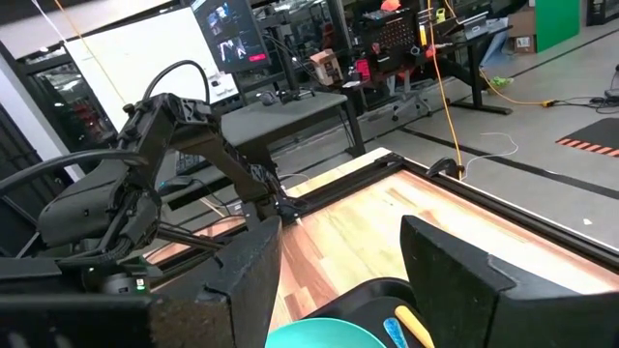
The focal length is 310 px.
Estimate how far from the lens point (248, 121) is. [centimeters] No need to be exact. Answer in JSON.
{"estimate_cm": 130}
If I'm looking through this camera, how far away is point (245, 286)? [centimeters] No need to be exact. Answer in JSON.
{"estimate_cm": 7}
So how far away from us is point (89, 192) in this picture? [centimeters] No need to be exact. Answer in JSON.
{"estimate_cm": 28}
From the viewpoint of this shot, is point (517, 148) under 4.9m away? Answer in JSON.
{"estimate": true}
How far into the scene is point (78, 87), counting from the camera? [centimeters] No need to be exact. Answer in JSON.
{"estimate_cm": 311}
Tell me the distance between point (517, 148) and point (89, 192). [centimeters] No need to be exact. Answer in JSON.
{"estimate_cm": 280}
